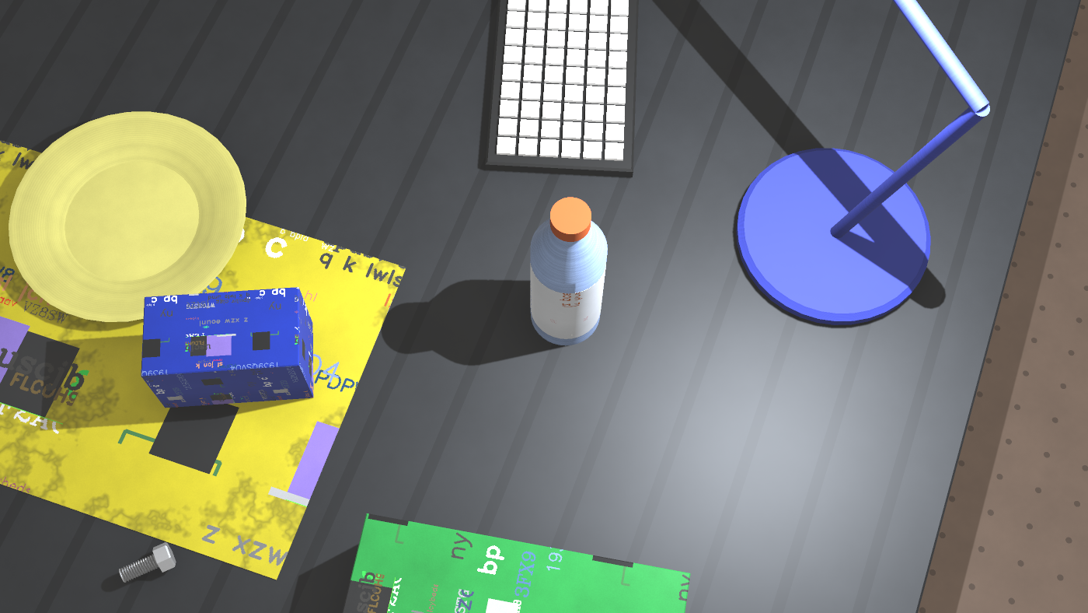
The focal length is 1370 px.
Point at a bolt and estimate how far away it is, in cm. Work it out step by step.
Position in the image: (150, 563)
Endpoints: (120, 576), (173, 553)
Size in pixels = sqrt((173 - 120)^2 + (576 - 553)^2) = 58 px
Actual size: about 4.4 cm
Depth = focal length * actual size / size in pixels = 1370 * 4.4 / 58 = 103.9 cm
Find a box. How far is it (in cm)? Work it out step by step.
Position in the image: (228, 347)
Endpoints: (142, 353), (312, 342)
Size in pixels = sqrt((312 - 142)^2 + (353 - 342)^2) = 170 px
Actual size: about 13.1 cm
Depth = focal length * actual size / size in pixels = 1370 * 13.1 / 170 = 105.6 cm
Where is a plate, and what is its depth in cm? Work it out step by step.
Position in the image: (127, 215)
Endpoints: (17, 266), (236, 164)
Size in pixels = sqrt((236 - 17)^2 + (266 - 164)^2) = 242 px
Actual size: about 20.1 cm
Depth = focal length * actual size / size in pixels = 1370 * 20.1 / 242 = 113.8 cm
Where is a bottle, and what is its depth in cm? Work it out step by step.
Position in the image: (567, 274)
Endpoints: (530, 271), (605, 271)
Size in pixels = 605 - 530 = 75 px
Actual size: about 5.7 cm
Depth = focal length * actual size / size in pixels = 1370 * 5.7 / 75 = 104.1 cm
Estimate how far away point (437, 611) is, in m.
0.991
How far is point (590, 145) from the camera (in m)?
1.202
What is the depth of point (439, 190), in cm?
120.2
